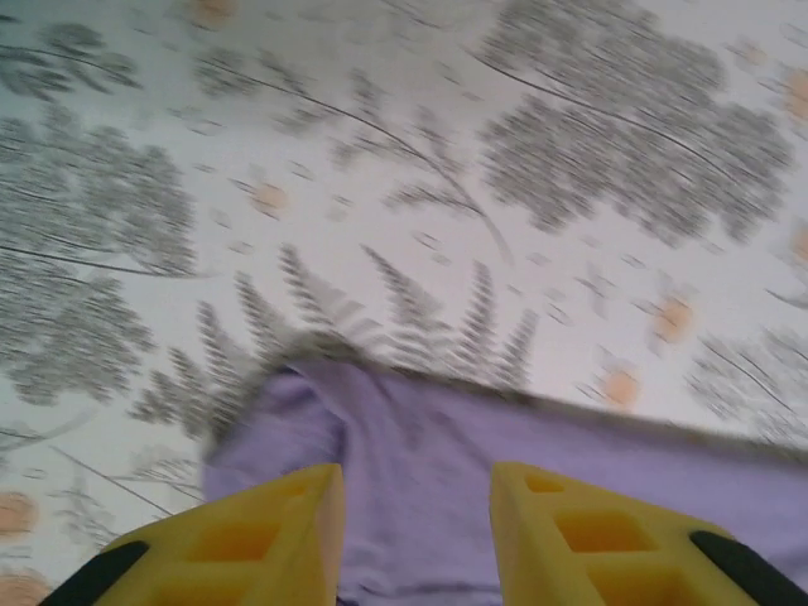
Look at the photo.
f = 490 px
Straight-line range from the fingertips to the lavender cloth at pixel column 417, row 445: 4.2 inches.
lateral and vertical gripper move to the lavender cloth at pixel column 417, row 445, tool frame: Right by 0.1 inches / down by 2.6 inches.
